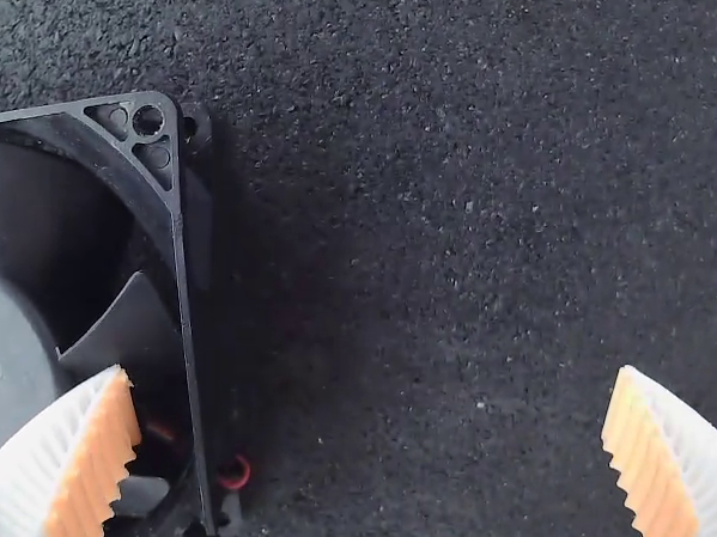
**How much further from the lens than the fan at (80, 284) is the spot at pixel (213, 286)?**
1.1 in.

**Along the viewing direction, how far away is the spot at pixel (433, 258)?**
5.2 in.

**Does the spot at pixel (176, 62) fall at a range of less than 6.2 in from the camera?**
Yes.

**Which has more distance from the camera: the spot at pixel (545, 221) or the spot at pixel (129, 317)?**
The spot at pixel (545, 221).

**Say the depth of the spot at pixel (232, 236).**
5.1 in.

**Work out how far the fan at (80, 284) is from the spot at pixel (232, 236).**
1.4 in.

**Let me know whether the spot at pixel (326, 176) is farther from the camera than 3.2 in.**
Yes.

